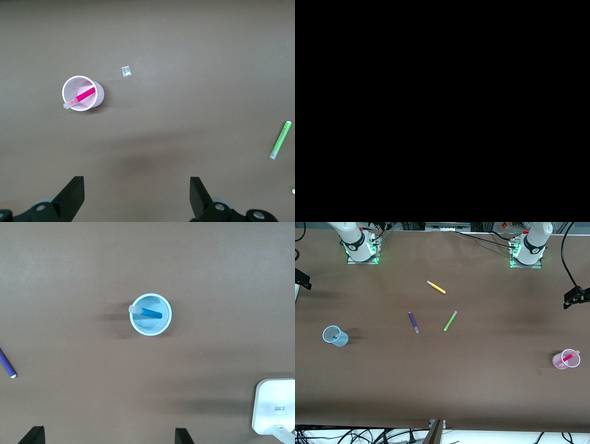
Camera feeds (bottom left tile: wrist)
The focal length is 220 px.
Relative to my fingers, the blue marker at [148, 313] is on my right.
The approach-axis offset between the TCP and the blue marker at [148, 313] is 36.6 cm.
